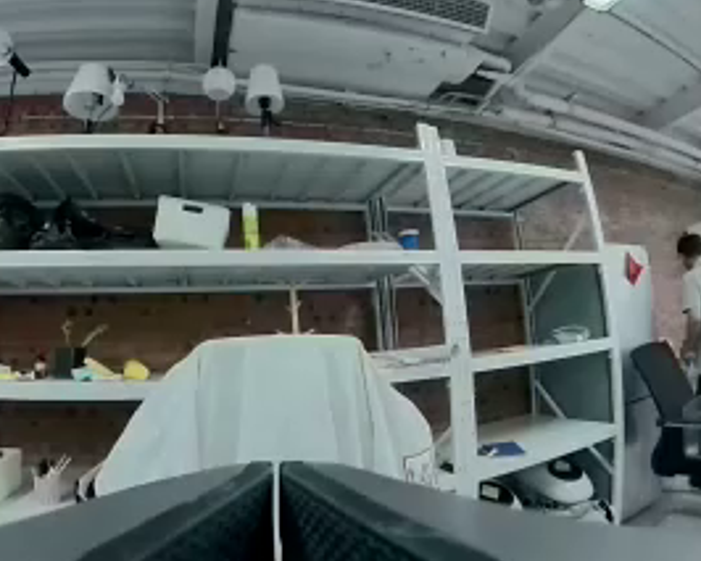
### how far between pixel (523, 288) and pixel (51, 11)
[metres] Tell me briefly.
Somewhere around 3.11 meters.

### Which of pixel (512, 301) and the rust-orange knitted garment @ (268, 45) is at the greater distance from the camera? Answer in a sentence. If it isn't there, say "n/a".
n/a

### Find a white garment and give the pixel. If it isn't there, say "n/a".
(264, 404)

